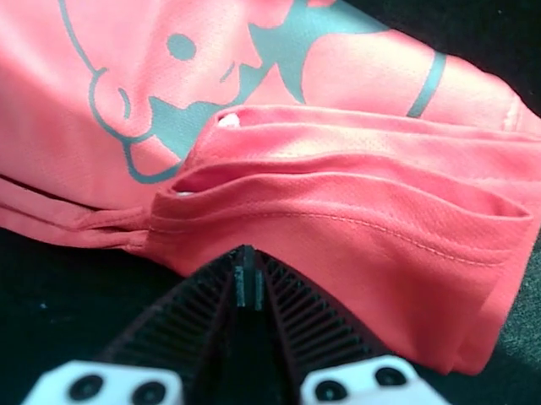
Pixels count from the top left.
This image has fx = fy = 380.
Guess how far the red shirt seen at (354, 227) is from the lens. Answer in a sentence. The red shirt seen at (354, 227) appears at a camera distance of 13.0cm.
Guess how far the point at (134, 48) is from the lens. Answer in a sentence. The point at (134, 48) appears at a camera distance of 14.9cm.
Guess how far the point at (168, 223) is from the lens. Answer in a sentence. The point at (168, 223) appears at a camera distance of 14.1cm.
Guess how far the point at (144, 148) is from the lens. Answer in a sentence. The point at (144, 148) appears at a camera distance of 14.9cm.
